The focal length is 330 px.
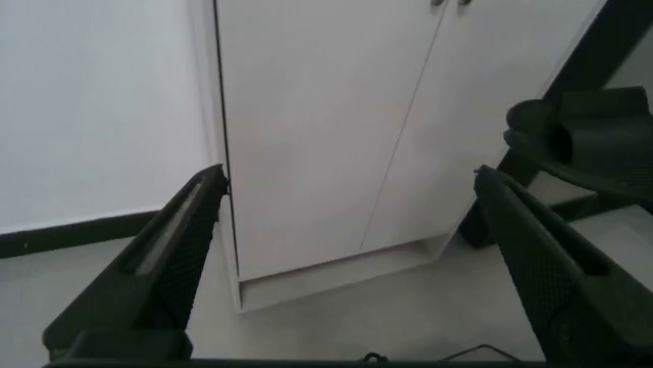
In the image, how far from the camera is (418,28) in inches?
11.93

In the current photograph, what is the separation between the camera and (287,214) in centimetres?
42.1

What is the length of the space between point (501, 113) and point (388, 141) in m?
0.172

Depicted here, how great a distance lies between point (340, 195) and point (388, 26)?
21.2cm

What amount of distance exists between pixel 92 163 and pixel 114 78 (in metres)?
0.148

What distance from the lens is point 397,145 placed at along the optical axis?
0.402 m

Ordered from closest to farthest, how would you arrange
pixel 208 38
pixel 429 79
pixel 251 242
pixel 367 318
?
1. pixel 208 38
2. pixel 429 79
3. pixel 251 242
4. pixel 367 318

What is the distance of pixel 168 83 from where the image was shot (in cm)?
46.7

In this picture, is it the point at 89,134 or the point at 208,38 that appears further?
the point at 89,134

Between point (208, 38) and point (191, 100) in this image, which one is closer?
point (208, 38)

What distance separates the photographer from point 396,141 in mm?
396

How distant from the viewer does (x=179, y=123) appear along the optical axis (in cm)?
51.4

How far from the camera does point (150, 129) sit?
0.503 m

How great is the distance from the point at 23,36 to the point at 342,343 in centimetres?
62.6

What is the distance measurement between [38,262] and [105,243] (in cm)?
10.5

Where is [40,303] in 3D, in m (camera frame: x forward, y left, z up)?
(0.542, 0.469, -0.188)

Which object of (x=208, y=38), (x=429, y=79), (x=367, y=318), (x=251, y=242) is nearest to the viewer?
(x=208, y=38)

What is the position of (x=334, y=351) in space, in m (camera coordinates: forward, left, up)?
(0.581, -0.017, -0.285)

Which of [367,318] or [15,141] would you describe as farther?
[367,318]

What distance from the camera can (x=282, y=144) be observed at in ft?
1.103

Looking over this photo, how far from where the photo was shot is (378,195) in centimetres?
46.3

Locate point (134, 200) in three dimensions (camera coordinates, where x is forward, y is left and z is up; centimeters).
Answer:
(58.2, 33.6, -2.1)

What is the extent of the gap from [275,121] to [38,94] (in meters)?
0.341
